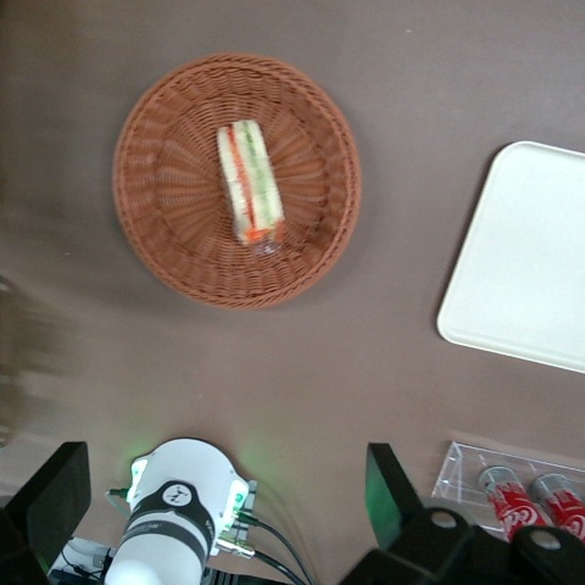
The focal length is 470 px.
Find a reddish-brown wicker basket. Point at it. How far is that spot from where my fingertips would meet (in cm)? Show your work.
Where the fingertips would meet: at (231, 450), depth: about 16.3 cm
Reddish-brown wicker basket: at (170, 195), depth: about 60.8 cm
Ahead = object depth - fingertip depth = 60.8 - 16.3 = 44.5 cm
Right of the fingertips: about -11.2 cm
Down from the fingertips: about -18.5 cm
Total distance = sqrt(ahead^2 + right^2 + down^2) = sqrt(44.5^2 + (-11.2)^2 + (-18.5)^2) = 49.5 cm
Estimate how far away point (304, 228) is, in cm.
60.3
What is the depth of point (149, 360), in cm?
70.3
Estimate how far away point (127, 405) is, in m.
0.732
